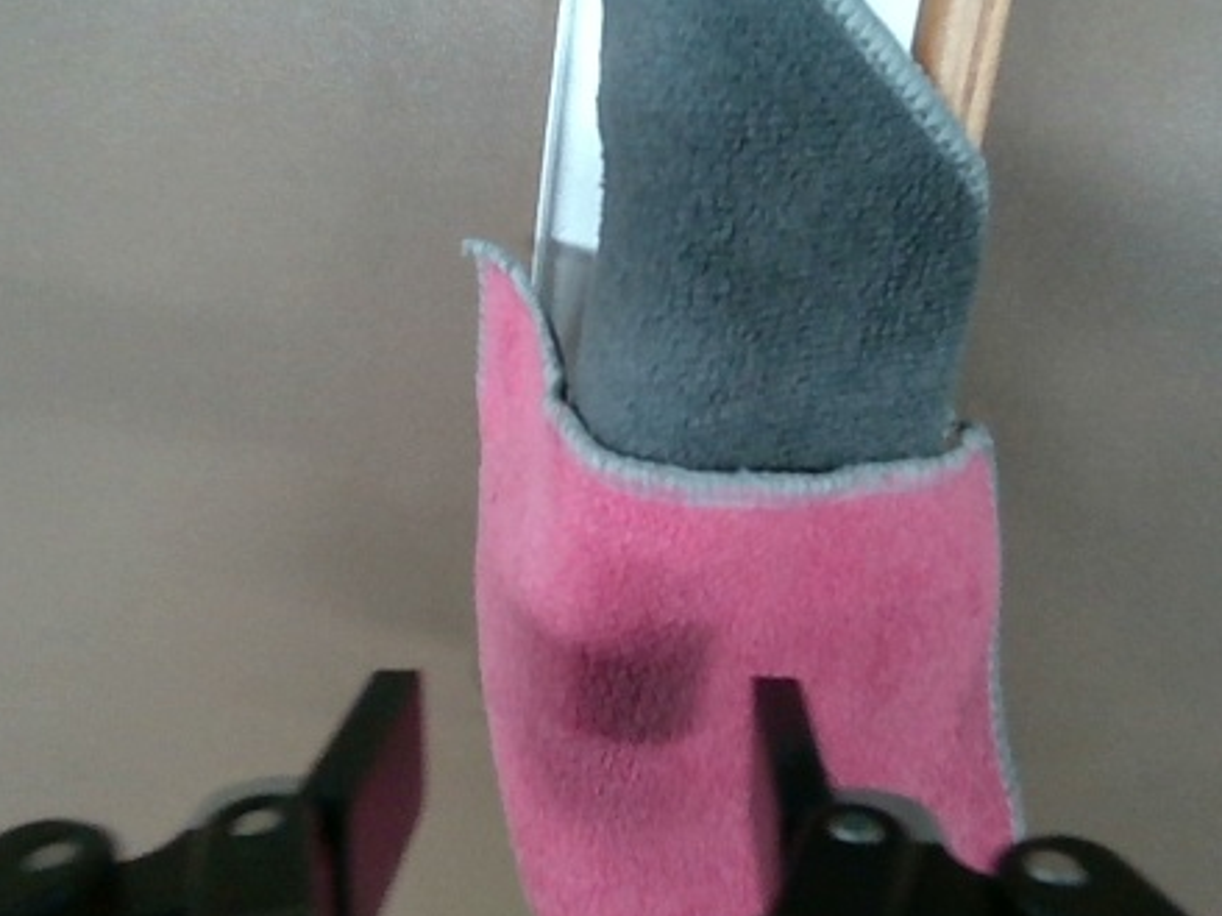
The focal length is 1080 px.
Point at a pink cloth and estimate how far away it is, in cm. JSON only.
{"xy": [638, 586], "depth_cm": 16.6}
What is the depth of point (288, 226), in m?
0.294
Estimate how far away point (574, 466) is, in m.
0.167
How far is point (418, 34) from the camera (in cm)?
28.0
